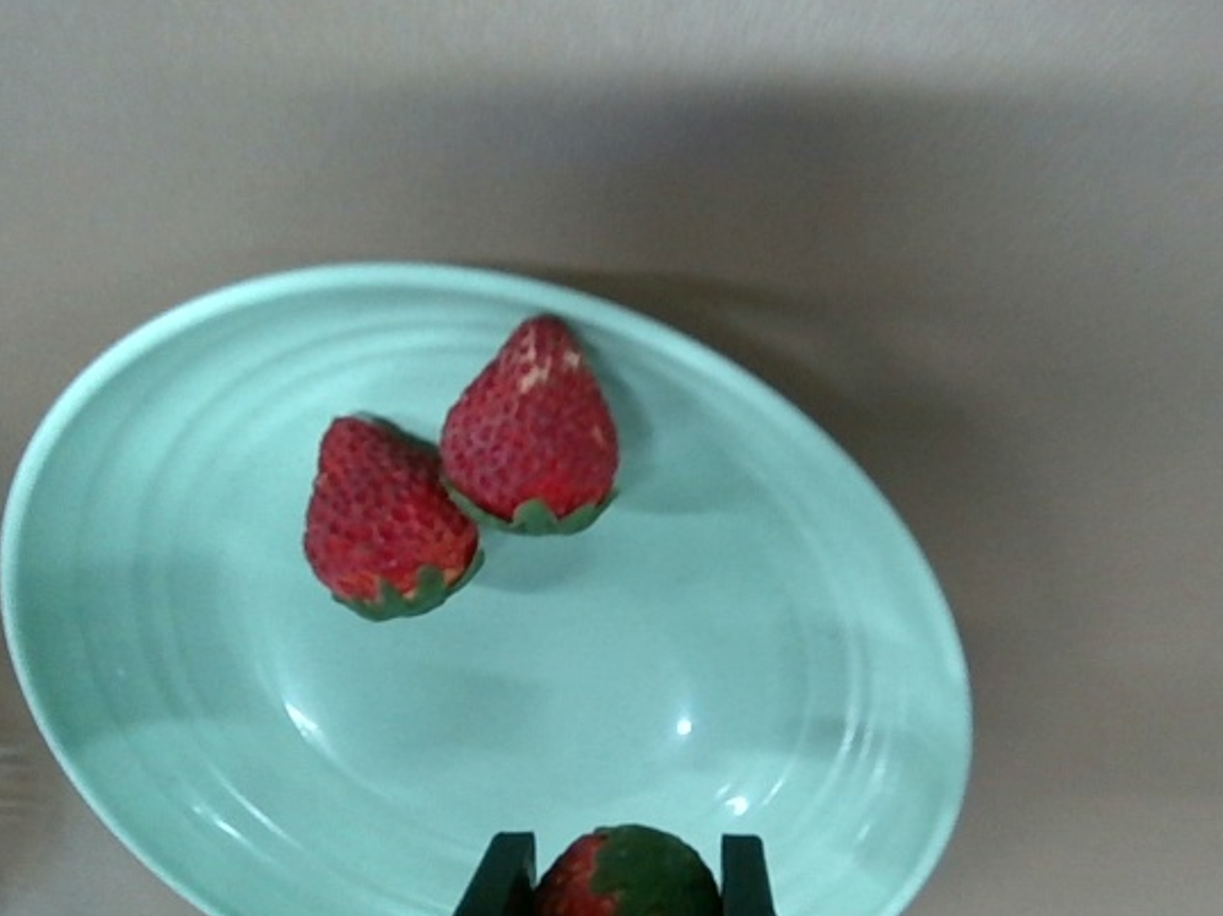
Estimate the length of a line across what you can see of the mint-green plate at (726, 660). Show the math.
Physical size ≈ 18.4 cm
Opposite edges: (9, 641), (934, 582)
Apparent size = √((934 - 9)² + (641 - 582)²) = 927 px
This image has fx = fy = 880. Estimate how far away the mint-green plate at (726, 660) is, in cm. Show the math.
Distance from the camera = focal length × physical size / apparent size = 880 × 18.4 / 927 = 17.5 cm
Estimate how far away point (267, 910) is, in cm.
22.6
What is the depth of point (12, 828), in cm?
25.6
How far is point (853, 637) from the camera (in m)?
0.178
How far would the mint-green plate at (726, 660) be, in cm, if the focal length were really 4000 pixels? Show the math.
Distance from the camera = focal length × physical size / apparent size = 4000 × 18.4 / 927 = 79.4 cm
